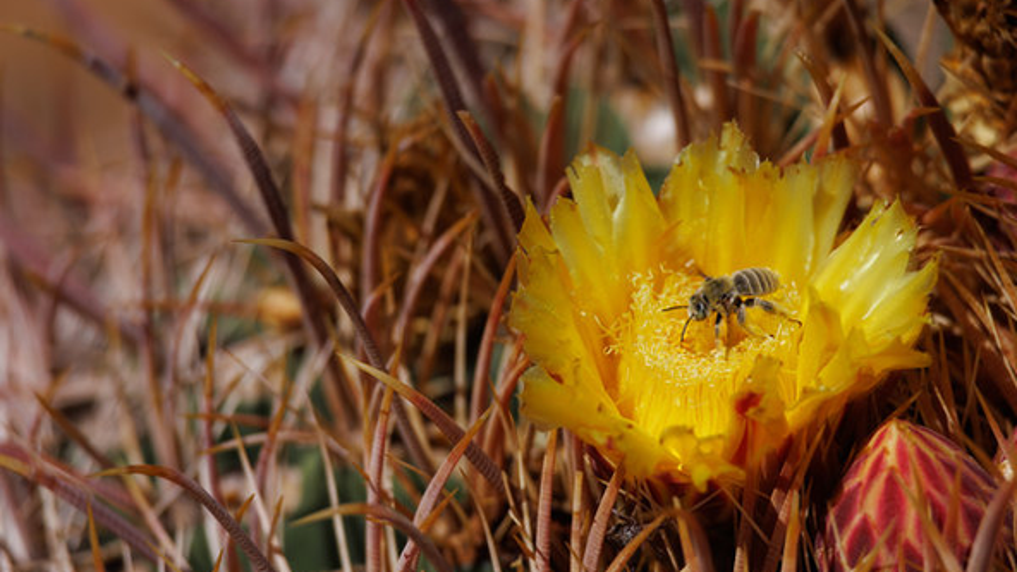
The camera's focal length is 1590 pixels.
In this image, the depth of the bee at (732, 298) is roughly 174 mm.
The image puts the yellow cactus flower at a depth of 180 mm.
Relative to the camera, the surface at (607, 349) sits at a depth of 174 mm.
The surface at (901, 310) lies at roughly 161 mm from the camera.
The z-distance from the camera to the surface at (773, 445) is 163 mm.
